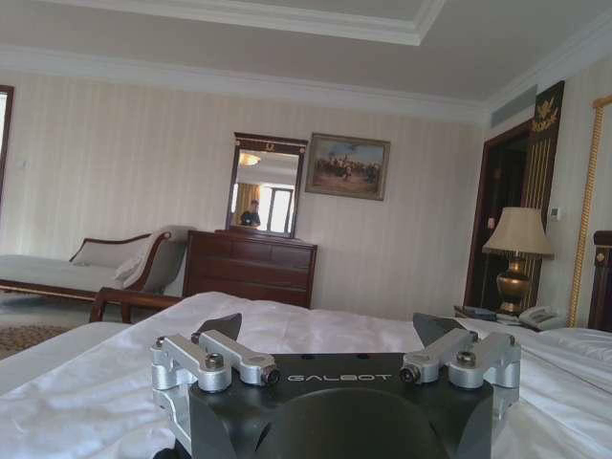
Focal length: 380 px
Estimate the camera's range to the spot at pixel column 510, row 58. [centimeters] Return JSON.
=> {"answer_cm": 289.9}
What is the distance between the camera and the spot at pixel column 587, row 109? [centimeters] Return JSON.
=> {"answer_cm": 235.4}
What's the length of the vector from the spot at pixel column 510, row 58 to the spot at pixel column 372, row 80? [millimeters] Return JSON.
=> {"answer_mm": 1170}
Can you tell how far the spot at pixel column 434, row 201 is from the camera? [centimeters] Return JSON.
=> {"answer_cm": 382.0}
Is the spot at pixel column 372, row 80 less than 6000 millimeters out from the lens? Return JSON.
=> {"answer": true}
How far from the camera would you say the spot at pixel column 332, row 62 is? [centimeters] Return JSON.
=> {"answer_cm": 330.4}
